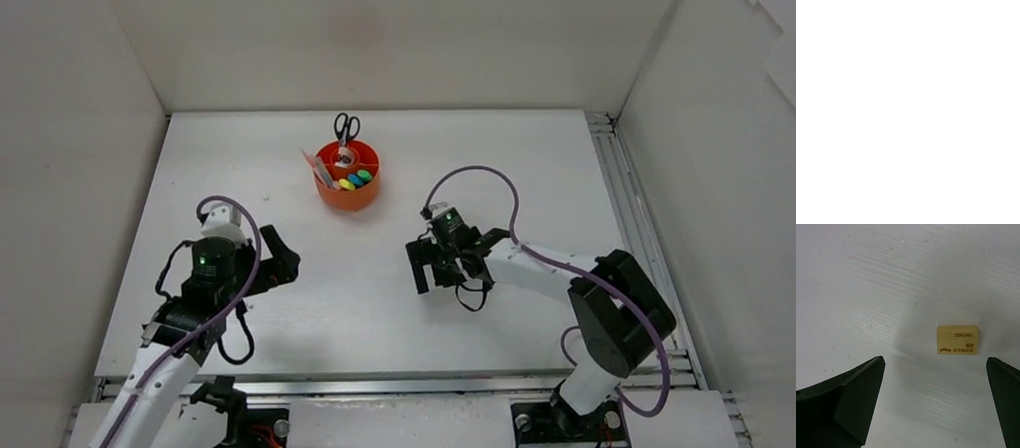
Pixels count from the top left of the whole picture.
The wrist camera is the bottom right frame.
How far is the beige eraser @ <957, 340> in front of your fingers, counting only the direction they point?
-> 1.0 cm.
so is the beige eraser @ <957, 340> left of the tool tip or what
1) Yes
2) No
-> 2)
